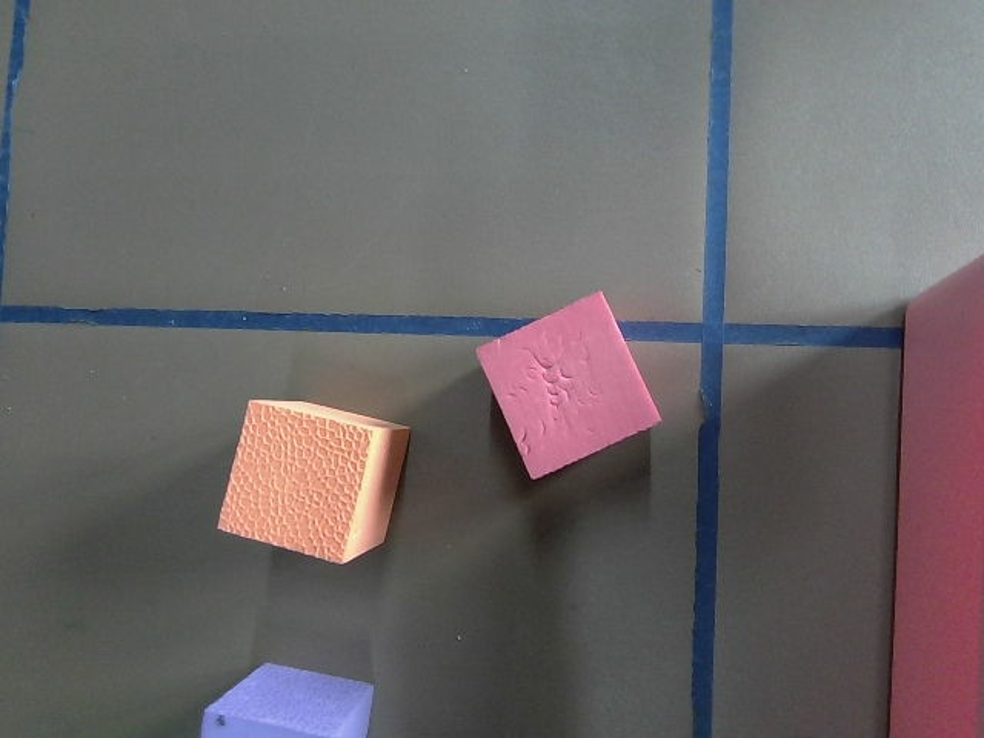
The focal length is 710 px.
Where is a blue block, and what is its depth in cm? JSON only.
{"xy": [282, 700], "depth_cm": 33.0}
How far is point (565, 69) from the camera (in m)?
0.367
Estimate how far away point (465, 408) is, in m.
0.363
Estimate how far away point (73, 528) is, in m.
0.389
